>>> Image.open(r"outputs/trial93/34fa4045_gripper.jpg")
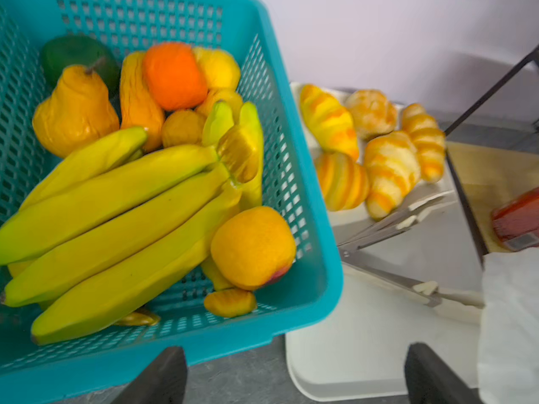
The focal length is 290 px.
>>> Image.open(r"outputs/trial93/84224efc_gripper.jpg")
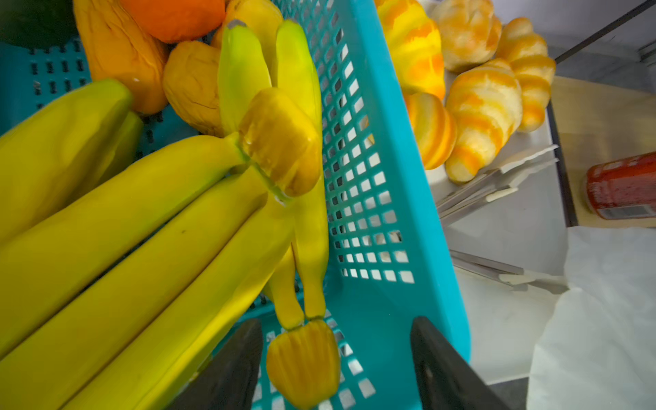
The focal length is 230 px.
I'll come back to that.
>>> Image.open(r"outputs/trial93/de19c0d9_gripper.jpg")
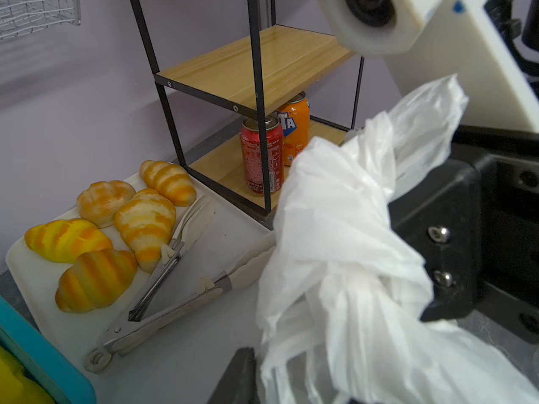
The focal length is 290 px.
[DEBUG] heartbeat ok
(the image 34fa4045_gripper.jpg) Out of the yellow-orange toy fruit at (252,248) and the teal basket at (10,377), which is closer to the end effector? The yellow-orange toy fruit.
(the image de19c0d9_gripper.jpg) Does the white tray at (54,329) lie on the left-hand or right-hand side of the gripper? Left.
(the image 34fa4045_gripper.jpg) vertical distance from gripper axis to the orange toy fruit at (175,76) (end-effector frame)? Up by 6.3 centimetres.
